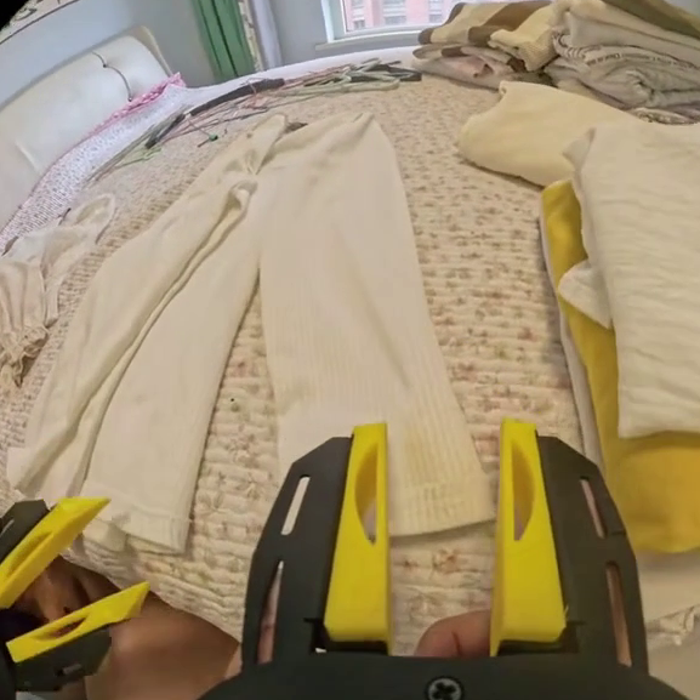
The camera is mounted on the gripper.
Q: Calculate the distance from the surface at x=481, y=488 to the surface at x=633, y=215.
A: Approximately 0.178 m
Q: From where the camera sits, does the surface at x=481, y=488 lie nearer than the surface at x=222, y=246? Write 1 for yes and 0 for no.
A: 1
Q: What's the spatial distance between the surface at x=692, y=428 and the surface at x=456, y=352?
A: Approximately 0.160 m
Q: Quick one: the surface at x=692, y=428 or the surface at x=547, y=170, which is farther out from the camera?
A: The surface at x=547, y=170
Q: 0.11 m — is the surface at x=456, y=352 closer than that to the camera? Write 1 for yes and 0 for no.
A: 0
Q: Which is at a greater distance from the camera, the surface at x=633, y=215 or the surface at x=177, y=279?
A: The surface at x=177, y=279
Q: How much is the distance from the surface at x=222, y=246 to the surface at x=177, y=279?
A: Approximately 0.066 m
